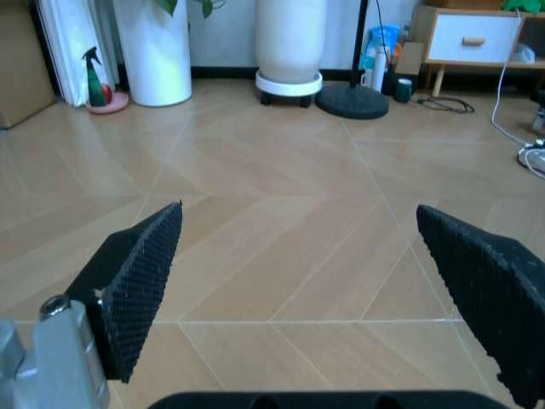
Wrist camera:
Prompt: Which one is closer up, the spot at 301,135 or the spot at 180,294?
[1] the spot at 180,294
[2] the spot at 301,135
Response: [1]

Prompt: At what distance from the camera does the spot at 460,55 appear?
[1] 1.67 m
[2] 2.40 m
Response: [1]

Prompt: Say the depth of the spot at 435,28.
[1] 2.32 m
[2] 1.62 m
Response: [2]

Prompt: Say how far the spot at 376,368 is from the spot at 23,95.
[1] 1.01 m
[2] 1.79 m
[3] 0.57 m
Response: [2]

